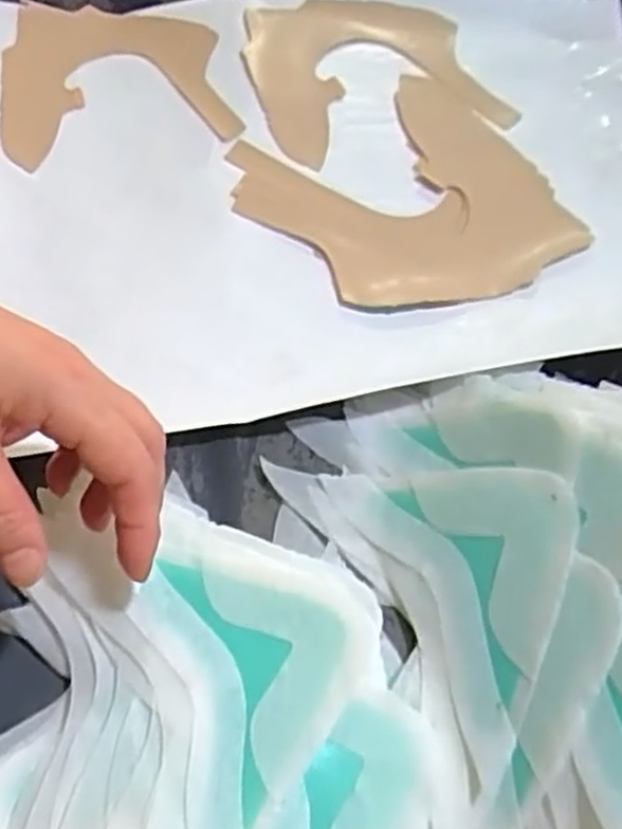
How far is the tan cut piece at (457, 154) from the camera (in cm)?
48.4
